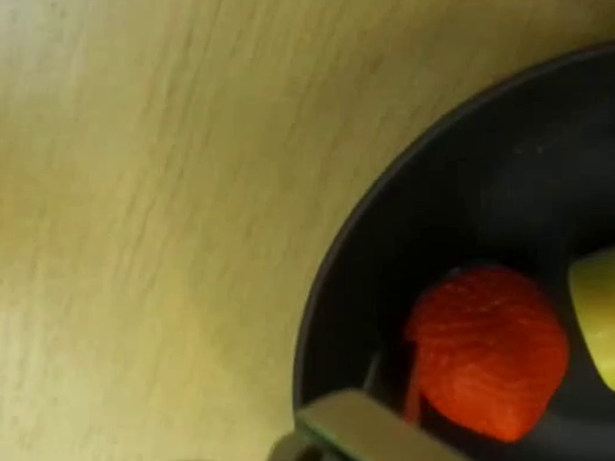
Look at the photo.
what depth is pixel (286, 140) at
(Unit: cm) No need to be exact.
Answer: 24
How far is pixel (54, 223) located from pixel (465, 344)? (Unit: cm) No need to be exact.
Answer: 12
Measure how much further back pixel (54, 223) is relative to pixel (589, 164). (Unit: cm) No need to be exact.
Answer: 4
